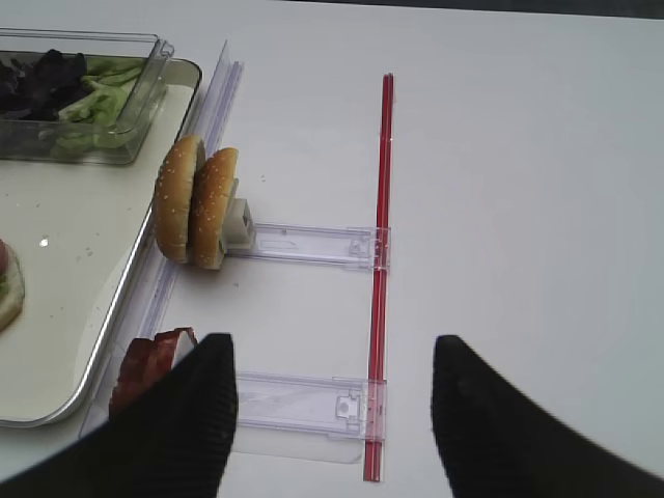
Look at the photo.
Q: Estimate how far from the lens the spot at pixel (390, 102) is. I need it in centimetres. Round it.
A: Roughly 51 cm from the viewpoint.
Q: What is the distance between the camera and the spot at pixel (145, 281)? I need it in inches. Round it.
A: It's about 15 in away.
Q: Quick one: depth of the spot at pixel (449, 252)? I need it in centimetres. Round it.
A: Depth: 40 cm.
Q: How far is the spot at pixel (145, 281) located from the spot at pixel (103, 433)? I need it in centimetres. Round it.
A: About 33 cm apart.
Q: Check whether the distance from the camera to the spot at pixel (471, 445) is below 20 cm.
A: yes
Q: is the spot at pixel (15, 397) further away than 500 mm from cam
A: no
